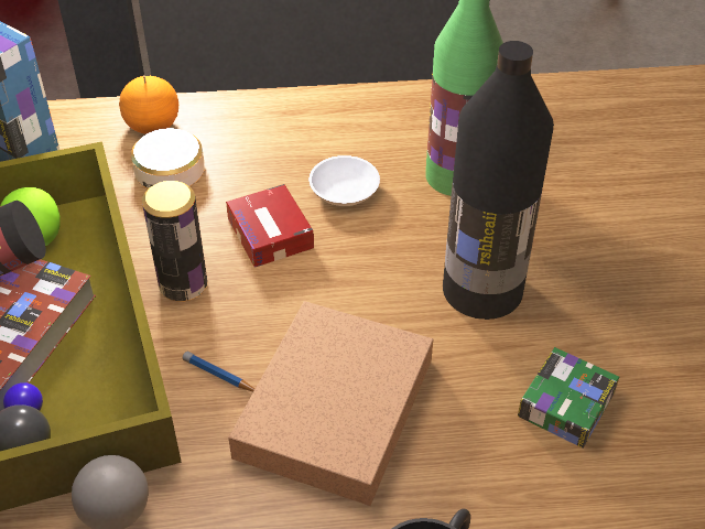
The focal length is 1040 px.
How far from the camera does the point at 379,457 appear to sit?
94.2cm

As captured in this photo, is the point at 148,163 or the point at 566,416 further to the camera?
the point at 148,163

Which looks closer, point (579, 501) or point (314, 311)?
point (579, 501)

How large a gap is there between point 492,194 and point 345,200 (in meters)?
0.287

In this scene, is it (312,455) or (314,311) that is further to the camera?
(314,311)

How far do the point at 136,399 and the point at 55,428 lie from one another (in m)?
0.080

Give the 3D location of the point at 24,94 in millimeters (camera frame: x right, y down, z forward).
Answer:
(-358, -186, 1135)

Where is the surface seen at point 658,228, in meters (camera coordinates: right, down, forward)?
(0.353, -0.041, 1.200)

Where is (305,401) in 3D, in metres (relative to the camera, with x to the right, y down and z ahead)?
(-0.044, 0.130, 0.985)

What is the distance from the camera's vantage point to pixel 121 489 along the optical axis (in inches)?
35.17

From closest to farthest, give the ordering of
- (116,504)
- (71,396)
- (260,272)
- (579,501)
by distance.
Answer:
(116,504) < (579,501) < (71,396) < (260,272)

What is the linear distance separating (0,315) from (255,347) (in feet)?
0.856

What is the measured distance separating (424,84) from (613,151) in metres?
0.266

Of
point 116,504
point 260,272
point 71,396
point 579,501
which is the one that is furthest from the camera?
point 260,272

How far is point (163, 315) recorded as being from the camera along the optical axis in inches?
43.59

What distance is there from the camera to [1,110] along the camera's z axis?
3.684 ft

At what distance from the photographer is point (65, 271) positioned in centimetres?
110.3

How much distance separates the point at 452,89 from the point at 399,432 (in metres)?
0.381

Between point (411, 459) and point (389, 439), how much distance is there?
4.4 centimetres

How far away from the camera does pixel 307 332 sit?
1.043 metres

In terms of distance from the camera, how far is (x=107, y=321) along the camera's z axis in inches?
43.22

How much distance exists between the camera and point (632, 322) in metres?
1.103

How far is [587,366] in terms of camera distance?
1027mm
